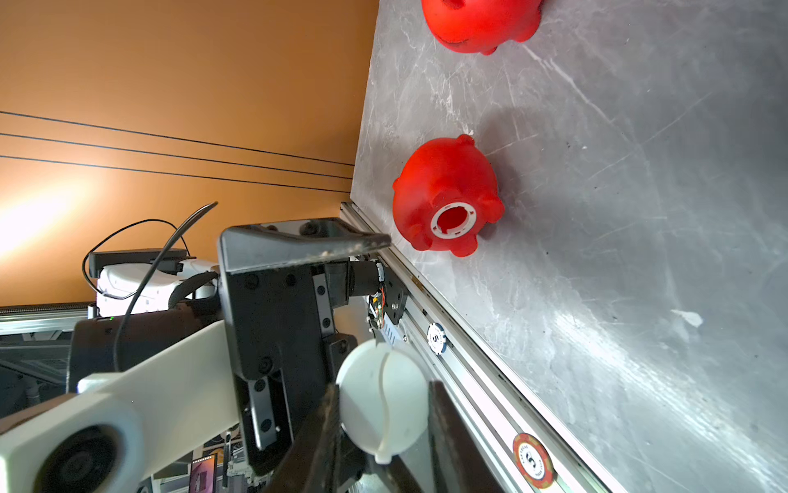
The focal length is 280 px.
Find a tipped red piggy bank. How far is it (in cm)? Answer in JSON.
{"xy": [447, 196], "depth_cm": 24.7}
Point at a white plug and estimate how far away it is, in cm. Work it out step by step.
Pixel: (381, 401)
Endpoints: (345, 359), (417, 439)
Size in the image = sqrt((417 - 345)^2 + (439 - 359)^2) = 108 px
Physical size ≈ 3.5 cm
Depth = focal length * physical size / size in the image = 280 * 3.5 / 108 = 9.1 cm
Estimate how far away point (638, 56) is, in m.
0.193
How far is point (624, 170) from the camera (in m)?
0.199
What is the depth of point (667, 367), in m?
0.177
